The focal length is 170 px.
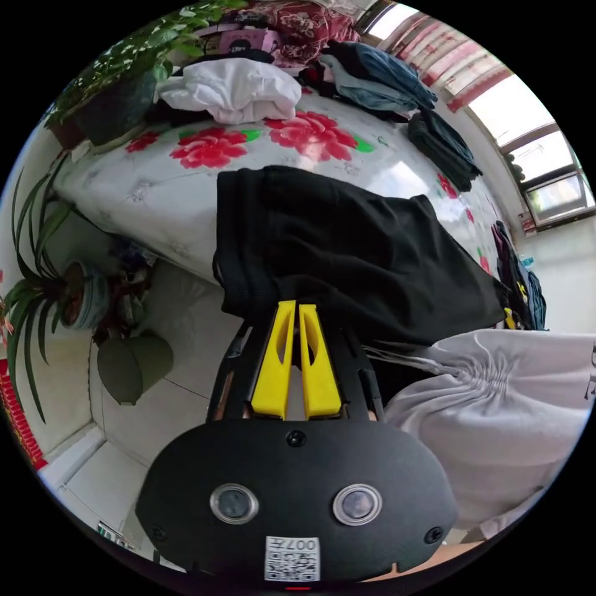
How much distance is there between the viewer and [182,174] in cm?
23.4

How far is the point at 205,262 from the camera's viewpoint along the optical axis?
28.5 cm

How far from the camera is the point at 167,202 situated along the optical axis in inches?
9.02

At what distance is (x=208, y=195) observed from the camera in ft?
0.823

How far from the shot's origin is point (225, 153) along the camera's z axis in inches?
10.43

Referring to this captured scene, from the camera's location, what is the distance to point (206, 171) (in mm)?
250

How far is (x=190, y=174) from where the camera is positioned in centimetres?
24.0

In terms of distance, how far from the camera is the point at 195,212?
0.247 metres
